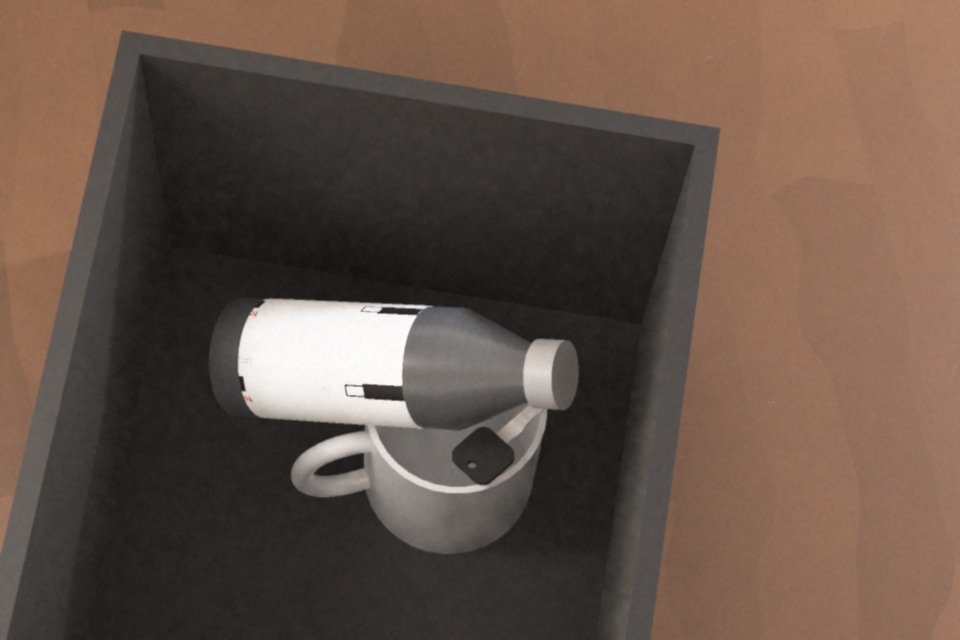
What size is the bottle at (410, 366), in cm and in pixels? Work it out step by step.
Actual size ≈ 16.7 cm
Endpoints: (210, 354), (577, 376)
Size in pixels = √((577 − 210)² + (376 − 354)²) = 368 px
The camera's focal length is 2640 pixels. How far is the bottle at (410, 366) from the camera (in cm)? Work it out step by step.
Distance = focal length × actual size / size in pixels = 2640 × 16.7 / 368 = 119.8 cm
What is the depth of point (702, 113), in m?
1.376
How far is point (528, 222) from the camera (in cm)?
123.1
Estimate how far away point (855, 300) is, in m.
1.343
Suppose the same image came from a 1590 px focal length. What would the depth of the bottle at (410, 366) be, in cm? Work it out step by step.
Distance = focal length × actual size / size in pixels = 1590 × 16.7 / 368 = 72.2 cm
